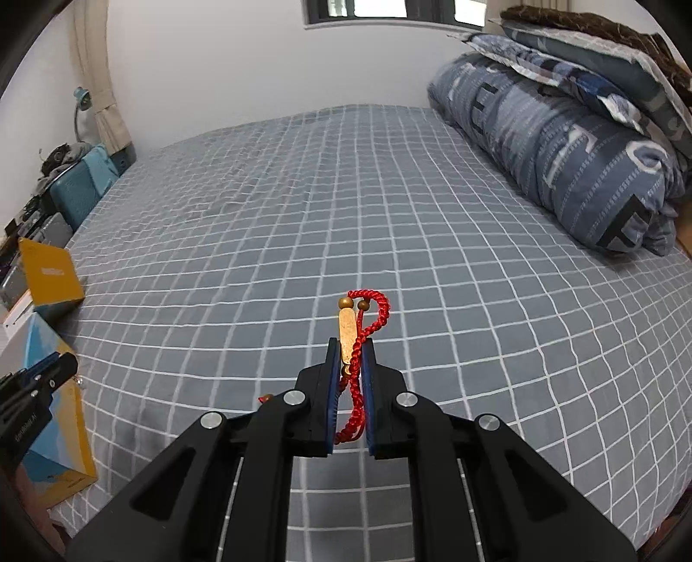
Depth estimate for the spot at 204,215, please. [inches] Just the number. 20.2
Using depth, how far is the spot at 165,263 from the spot at 418,146 (inches)? Just the number. 27.4
Could you tell me how far apart the spot at 158,223 and the spot at 204,215 really are (inches)? Just the number. 6.3
